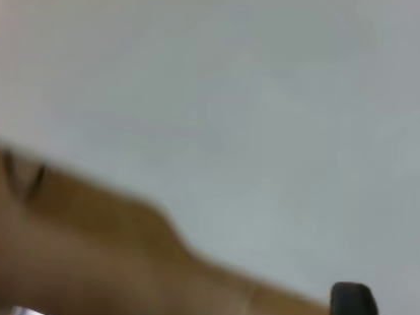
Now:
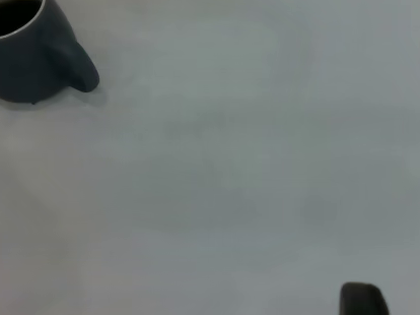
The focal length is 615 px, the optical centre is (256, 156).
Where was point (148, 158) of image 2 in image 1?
[289, 24]
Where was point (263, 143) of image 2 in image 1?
[409, 42]
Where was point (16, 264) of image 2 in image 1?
[144, 93]
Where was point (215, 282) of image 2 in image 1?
[321, 168]
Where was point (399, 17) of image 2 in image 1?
out of view
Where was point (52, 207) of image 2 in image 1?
[187, 48]
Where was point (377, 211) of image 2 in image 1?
out of view
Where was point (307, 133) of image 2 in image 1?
out of view
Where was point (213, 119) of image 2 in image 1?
[366, 1]
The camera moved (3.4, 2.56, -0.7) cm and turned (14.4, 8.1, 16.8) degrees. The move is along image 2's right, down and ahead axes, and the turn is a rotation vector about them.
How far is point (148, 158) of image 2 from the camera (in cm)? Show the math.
Same point in image 1: (289, 24)
Lens distortion: small
Corrected for the turn = (289, 24) rotated by (-14.4, -8.1, -16.8) degrees = (186, 187)
Parallax in x = 186 - 148 = 38 px
Pixels from centre = 186 - 256 = -70 px
Depth = (focal length * move right - pixels from centre * move ahead) / parallax = (615 * 3.4 - (-70) * (-0.7)) / 38 = (2091 - 49) / 38 = 2042 / 38 = 53.7 cm
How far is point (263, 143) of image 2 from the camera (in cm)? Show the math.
Same point in image 1: (409, 42)
Lens distortion: small
Corrected for the turn = (409, 42) rotated by (-14.4, -8.1, -16.8) degrees = (302, 172)
Parallax in x = 302 - 263 = 39 px
Pixels from centre = 302 - 256 = 46 px
Depth = (focal length * move right - pixels from centre * move ahead) / parallax = (615 * 3.4 - 46 * (-0.7)) / 39 = (2091 - (-32.2)) / 39 = 2123.2 / 39 = 54.4 cm
